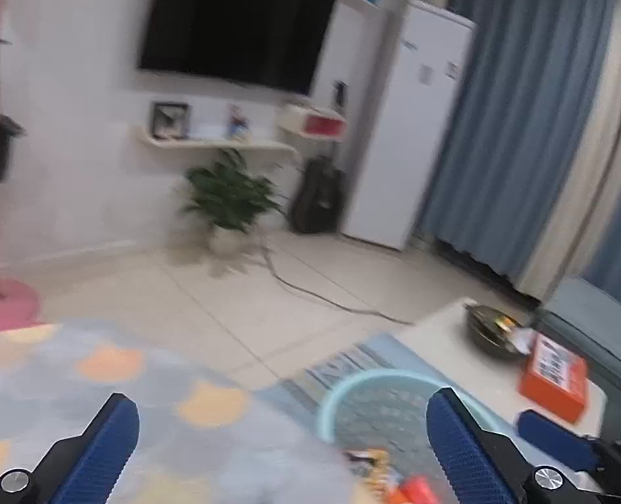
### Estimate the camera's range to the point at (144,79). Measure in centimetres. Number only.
151.6

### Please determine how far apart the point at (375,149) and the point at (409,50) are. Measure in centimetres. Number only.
68.6

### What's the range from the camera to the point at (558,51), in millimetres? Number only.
2047

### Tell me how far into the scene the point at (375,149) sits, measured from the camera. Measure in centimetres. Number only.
249.5

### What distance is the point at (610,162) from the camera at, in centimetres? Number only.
200.6

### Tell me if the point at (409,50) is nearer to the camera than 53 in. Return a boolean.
false

